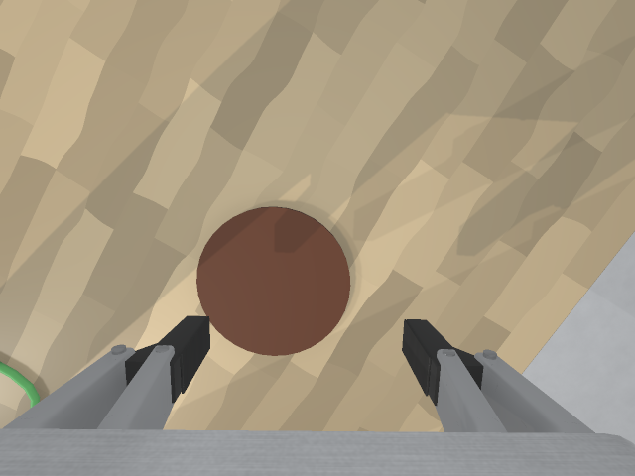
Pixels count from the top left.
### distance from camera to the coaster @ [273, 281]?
The camera is 0.199 m from the coaster @ [273, 281].

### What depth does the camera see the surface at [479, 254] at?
The surface at [479, 254] sits about 0.198 m away.

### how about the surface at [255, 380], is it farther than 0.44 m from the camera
No.

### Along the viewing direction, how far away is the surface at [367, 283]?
It's about 0.202 m away.

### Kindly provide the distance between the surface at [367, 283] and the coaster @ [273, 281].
My estimate is 0.055 m.

